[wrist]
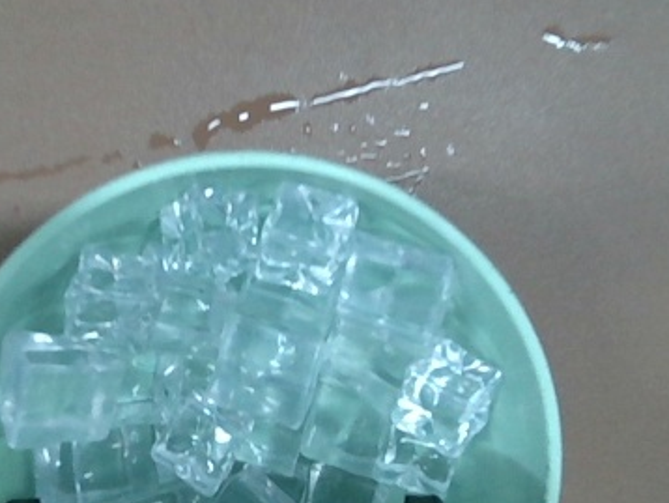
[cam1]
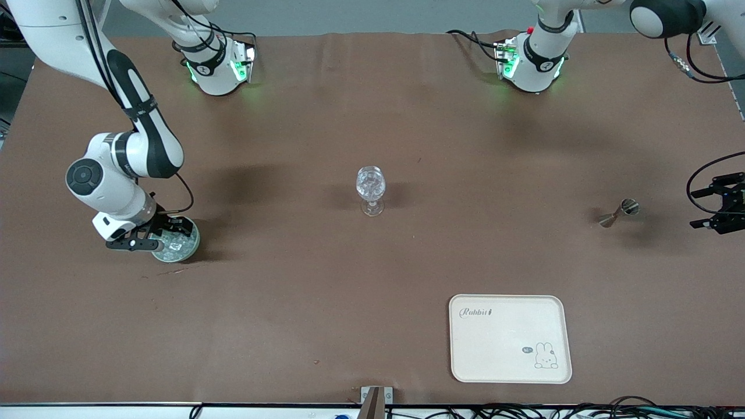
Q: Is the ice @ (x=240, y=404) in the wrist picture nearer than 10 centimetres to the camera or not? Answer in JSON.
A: {"value": false}
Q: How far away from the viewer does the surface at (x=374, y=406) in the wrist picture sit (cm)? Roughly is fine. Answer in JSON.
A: {"value_cm": 18}
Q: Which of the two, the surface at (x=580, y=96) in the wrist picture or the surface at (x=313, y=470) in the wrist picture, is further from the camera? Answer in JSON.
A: {"value": "surface at (x=580, y=96) in the wrist picture"}
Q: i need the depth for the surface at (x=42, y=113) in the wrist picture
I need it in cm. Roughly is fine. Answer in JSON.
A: {"value_cm": 19}
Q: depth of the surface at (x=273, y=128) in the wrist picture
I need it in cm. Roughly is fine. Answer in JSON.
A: {"value_cm": 20}
